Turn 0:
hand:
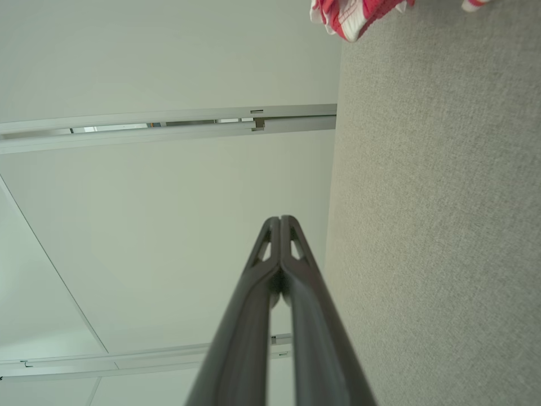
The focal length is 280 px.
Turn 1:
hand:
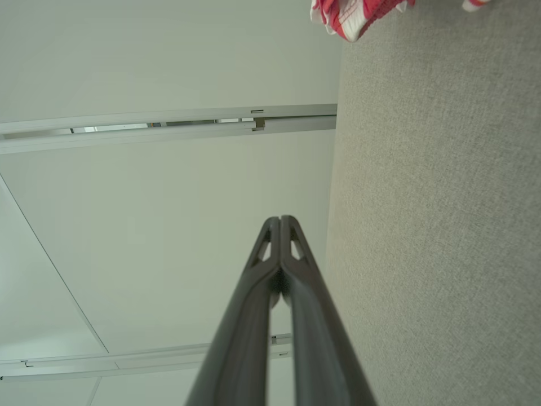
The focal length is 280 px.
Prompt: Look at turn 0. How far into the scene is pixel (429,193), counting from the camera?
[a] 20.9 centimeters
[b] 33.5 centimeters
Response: a

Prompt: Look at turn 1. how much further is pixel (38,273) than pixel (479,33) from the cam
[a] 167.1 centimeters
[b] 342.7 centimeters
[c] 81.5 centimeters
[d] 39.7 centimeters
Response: c

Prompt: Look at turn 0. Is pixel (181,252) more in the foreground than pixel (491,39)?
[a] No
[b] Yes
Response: a

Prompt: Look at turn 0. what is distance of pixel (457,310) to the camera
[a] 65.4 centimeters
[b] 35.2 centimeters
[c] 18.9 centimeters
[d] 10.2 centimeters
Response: c

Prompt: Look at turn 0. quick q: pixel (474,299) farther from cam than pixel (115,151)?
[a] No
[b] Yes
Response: a

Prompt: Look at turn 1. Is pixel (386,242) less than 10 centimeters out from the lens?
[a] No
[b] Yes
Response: a

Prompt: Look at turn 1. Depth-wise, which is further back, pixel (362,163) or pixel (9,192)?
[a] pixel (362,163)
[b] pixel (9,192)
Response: b

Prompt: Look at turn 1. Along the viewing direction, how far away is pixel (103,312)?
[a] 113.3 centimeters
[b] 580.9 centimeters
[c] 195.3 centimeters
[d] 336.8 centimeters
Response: a

